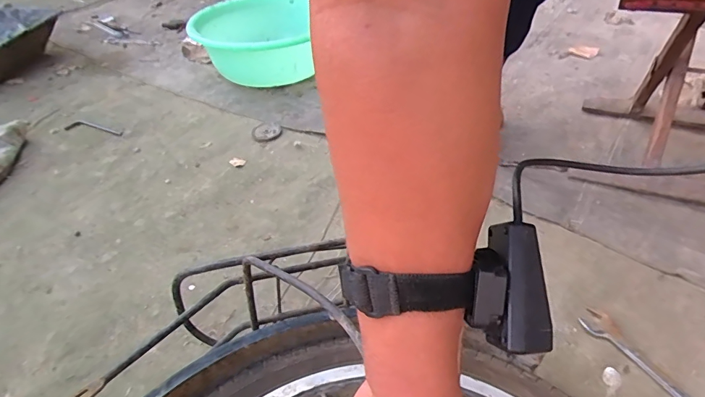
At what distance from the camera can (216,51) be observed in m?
0.982

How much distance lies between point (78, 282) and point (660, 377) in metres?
0.717

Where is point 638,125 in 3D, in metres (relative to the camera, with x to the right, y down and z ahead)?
(0.499, -0.127, 0.759)

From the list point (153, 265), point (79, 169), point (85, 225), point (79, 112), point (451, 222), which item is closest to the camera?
point (451, 222)

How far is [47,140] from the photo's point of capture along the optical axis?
866 mm

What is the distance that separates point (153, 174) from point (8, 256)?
23.8 centimetres

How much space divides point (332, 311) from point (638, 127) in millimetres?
686

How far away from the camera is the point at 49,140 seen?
86.6cm

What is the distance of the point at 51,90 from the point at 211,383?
917 millimetres

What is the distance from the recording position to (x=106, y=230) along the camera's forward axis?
0.661m

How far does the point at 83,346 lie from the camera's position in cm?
51.9

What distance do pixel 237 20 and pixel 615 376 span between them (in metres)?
1.018

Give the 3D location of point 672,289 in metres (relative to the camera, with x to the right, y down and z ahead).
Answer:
(0.402, 0.114, 0.547)

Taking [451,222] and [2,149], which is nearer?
[451,222]

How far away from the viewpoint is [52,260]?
62.6 centimetres

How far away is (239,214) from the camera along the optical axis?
0.687 metres

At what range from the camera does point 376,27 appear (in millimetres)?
180

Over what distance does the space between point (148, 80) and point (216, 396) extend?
0.915m

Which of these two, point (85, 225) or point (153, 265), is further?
point (85, 225)

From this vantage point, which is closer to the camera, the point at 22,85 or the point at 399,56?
the point at 399,56

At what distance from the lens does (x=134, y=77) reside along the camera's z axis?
3.534 feet

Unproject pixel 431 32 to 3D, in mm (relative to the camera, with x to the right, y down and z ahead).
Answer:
(33, -68, 178)

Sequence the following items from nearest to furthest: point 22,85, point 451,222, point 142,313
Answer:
point 451,222, point 142,313, point 22,85
